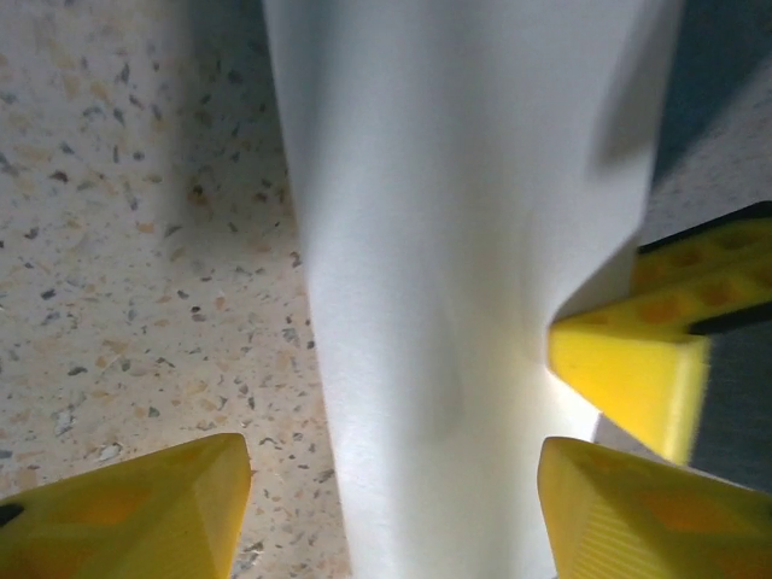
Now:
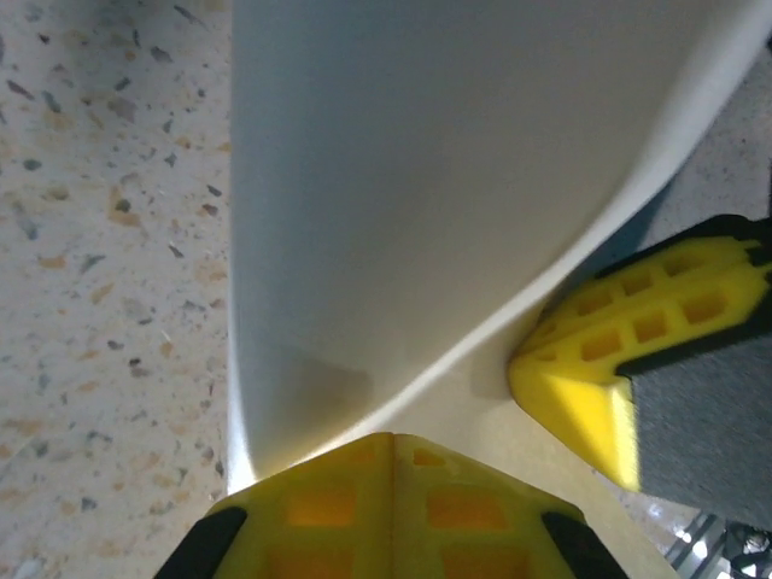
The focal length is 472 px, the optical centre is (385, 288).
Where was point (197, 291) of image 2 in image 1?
[246, 260]
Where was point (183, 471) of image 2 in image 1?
[224, 399]
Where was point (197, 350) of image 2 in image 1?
[242, 306]
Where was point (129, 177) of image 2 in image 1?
[204, 169]
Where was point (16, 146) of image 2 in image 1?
[130, 141]
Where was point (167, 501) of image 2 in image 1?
[209, 420]
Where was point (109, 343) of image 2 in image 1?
[178, 292]
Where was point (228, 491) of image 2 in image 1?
[256, 422]
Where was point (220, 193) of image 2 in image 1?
[270, 185]
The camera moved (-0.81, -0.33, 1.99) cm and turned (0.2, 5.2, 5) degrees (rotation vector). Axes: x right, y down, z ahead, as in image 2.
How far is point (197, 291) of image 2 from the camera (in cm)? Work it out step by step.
Same point in image 1: (246, 260)
Lens distortion: small
Corrected for the turn = (246, 260) rotated by (-0.2, -5.2, -5) degrees = (196, 275)
Parallax in y = 275 − 291 = -16 px
Pixels from centre = 275 − 288 = -13 px
Depth = (focal length × move down − pixels from centre × move ahead) / parallax = (472 × (-0.33) − (-13) × 1.99) / (-16) = (-155.76 − (-25.87)) / (-16) = -129.89 / (-16) = 8.1 cm
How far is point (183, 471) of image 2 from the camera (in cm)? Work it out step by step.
Same point in image 1: (224, 399)
Lens distortion: small
Corrected for the turn = (224, 399) rotated by (-0.2, -5.2, -5) degrees = (185, 421)
Parallax in y = 421 − 471 = -50 px
Pixels from centre = 421 − 288 = 133 px
Depth = (focal length × move down − pixels from centre × move ahead) / parallax = (472 × (-0.33) − 133 × 1.99) / (-50) = (-155.76 − 264.67) / (-50) = -420.43 / (-50) = 8.4 cm
